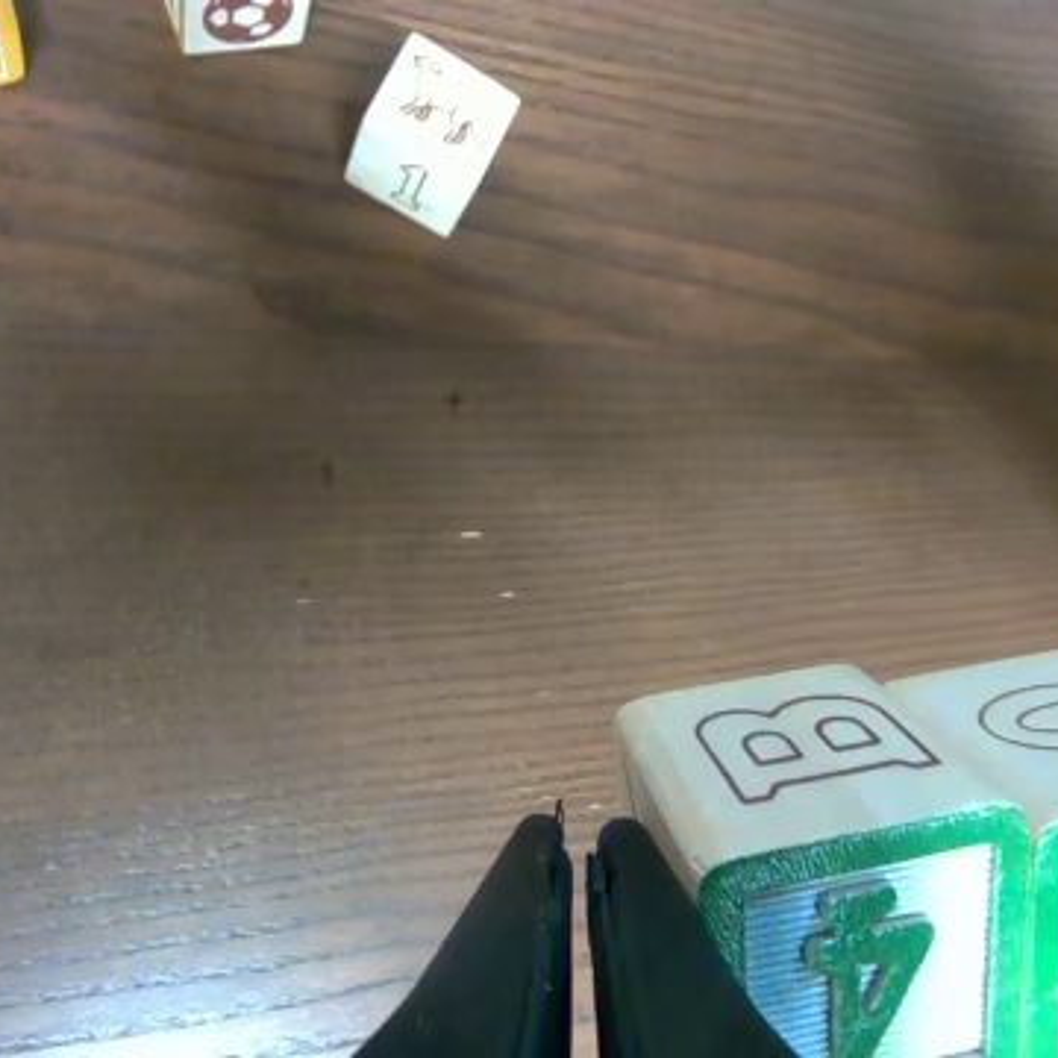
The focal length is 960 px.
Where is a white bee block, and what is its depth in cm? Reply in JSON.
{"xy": [439, 116], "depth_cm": 22.5}
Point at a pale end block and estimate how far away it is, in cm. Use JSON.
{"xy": [844, 841], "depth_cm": 7.6}
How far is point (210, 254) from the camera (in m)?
0.228
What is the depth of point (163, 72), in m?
0.231
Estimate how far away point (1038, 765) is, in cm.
8.8
